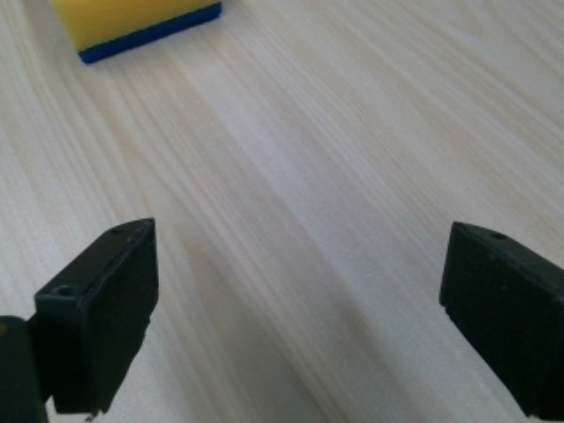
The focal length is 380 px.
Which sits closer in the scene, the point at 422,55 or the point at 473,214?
the point at 473,214

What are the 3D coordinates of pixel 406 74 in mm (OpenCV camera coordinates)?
(56, -62, 175)

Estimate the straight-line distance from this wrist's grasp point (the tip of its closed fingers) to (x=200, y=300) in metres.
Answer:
0.046

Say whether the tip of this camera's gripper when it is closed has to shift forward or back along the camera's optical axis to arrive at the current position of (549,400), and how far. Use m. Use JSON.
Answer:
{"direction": "back", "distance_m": 0.047}

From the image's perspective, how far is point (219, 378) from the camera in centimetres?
12.5

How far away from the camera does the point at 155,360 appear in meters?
0.126

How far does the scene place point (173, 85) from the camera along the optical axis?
166mm

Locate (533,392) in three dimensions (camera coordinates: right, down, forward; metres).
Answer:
(0.043, 0.031, 0.068)

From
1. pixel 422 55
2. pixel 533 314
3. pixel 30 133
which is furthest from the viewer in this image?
pixel 422 55

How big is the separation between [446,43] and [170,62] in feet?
0.424

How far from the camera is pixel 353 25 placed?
0.605 ft

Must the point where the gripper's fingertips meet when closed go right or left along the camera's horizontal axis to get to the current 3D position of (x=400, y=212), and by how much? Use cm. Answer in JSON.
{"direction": "right", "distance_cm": 4.3}

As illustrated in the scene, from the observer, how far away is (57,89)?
0.161 m

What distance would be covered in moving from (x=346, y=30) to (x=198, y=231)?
0.391 ft

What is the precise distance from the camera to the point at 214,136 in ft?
0.518

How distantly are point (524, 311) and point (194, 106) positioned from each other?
13.8 cm

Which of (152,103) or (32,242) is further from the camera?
(152,103)

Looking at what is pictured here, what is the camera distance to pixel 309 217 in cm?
14.8

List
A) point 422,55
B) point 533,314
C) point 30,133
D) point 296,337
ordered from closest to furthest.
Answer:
point 533,314
point 296,337
point 30,133
point 422,55

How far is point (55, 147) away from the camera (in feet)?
0.494

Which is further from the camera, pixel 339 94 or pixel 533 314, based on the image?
pixel 339 94

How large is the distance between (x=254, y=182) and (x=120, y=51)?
0.090 m

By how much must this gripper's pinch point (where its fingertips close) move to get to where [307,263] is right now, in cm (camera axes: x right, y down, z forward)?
(0.6, 1.3, 2.9)

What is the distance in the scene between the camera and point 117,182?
147mm

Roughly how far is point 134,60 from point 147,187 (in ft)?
0.211

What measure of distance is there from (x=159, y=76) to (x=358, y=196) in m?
0.101

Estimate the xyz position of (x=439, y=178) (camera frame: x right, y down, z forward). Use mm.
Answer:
(64, -13, 158)
